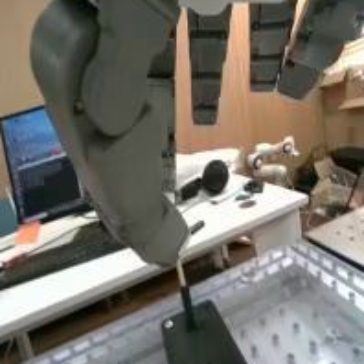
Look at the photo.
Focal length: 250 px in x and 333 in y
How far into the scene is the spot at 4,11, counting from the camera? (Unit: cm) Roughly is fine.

About 240 centimetres.

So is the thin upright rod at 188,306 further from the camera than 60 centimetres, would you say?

no

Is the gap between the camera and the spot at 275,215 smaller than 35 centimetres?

no

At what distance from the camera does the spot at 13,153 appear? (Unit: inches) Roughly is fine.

It's about 38 inches away.

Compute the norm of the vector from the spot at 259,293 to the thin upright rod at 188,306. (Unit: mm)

Around 99 millimetres.

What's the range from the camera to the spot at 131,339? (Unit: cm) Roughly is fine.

It's roughly 32 centimetres from the lens.

